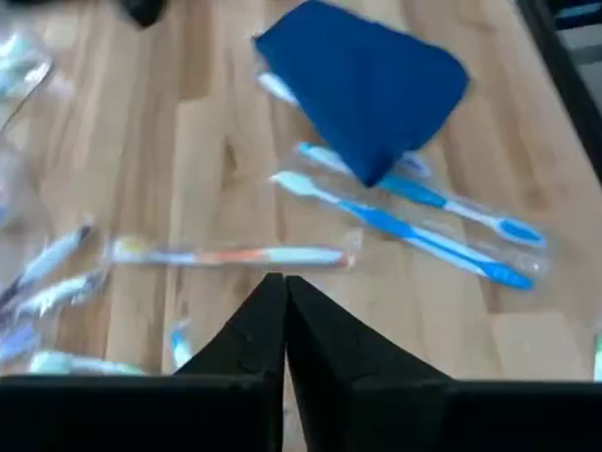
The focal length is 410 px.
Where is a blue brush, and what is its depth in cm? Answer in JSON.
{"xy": [452, 251], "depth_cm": 27.7}
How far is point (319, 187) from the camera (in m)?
0.32
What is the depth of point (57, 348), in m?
0.31
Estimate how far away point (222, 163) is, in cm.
35.4
